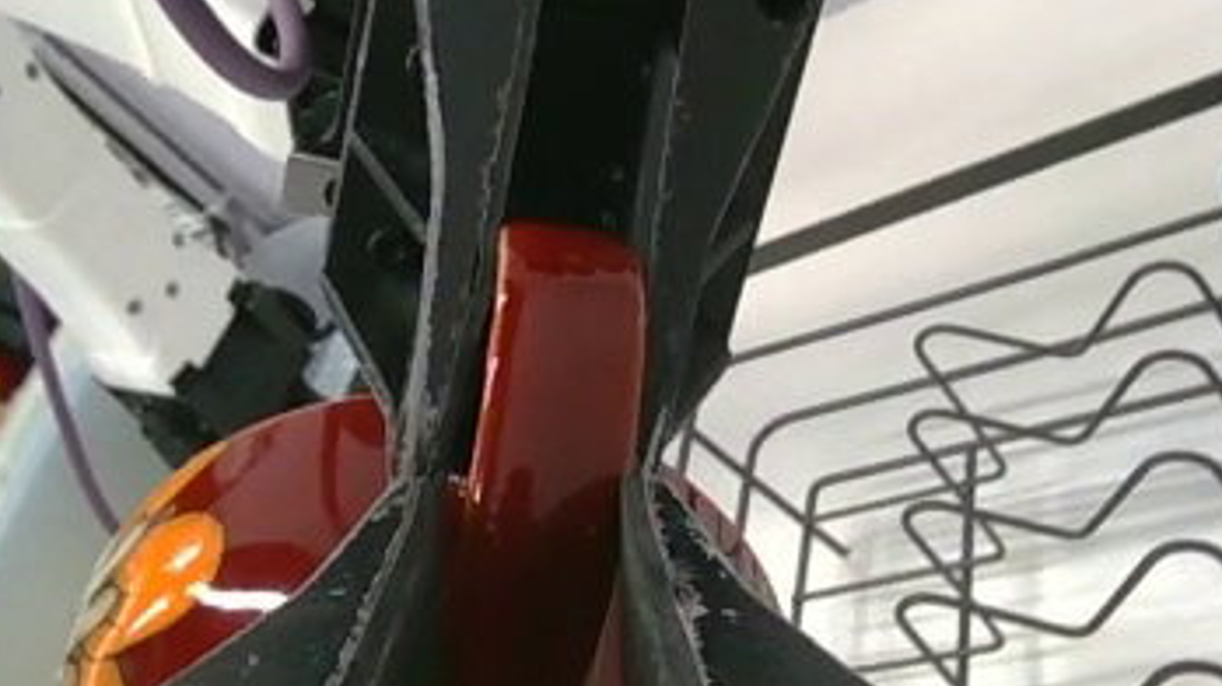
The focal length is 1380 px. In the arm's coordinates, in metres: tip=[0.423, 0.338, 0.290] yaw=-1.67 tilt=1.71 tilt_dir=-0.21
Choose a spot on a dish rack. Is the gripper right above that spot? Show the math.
Dish rack: pixel (1052, 512)
Where the gripper would land: (533, 498)
Error right in the picture ≈ 0.002 m
Error up in the picture ≈ 0.190 m
Picture right, in the arm's axes = (cos(yaw), sin(yaw)) = (cos(-1.67), sin(-1.67)) = (-0.099, -0.995)
Picture up, in the arm's axes = (-sin(yaw), cos(yaw)) = (0.995, -0.099)
Move = error right · picture right + error up · picture up = 0.002 · (-0.099, -0.995) + 0.190 · (0.995, -0.099) = (0.189, -0.021) m
New position = tip + move = (0.423, 0.338) + (0.189, -0.021) = (0.612, 0.317) m
Length of the move = √(0.189² + (-0.021)²) = 0.190 m
Lined up (within 0.02 m)? 0.190 ≥ 0.02, so no
